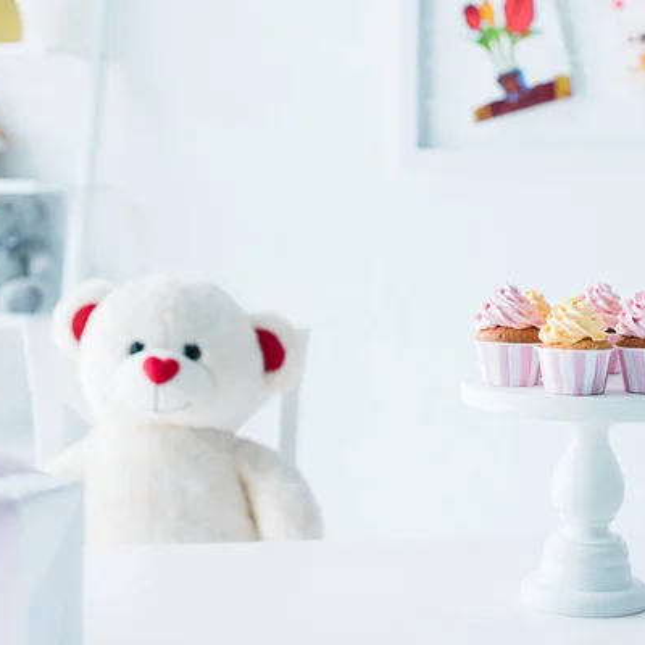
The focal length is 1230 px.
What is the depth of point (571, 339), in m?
0.93
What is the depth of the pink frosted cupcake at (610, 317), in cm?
107.2
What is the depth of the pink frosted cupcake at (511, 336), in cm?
101.3
